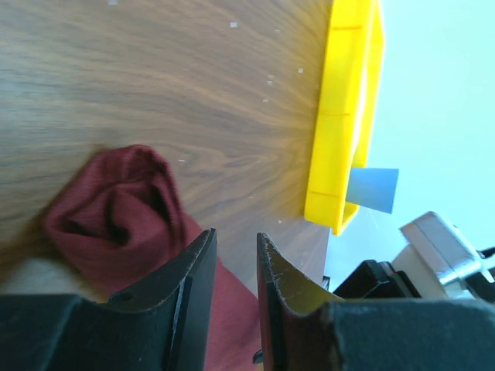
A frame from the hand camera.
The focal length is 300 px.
Relative to the hand, does the dark red cloth napkin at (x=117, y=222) fall on the left or right? Tell me briefly.
I'm going with left.
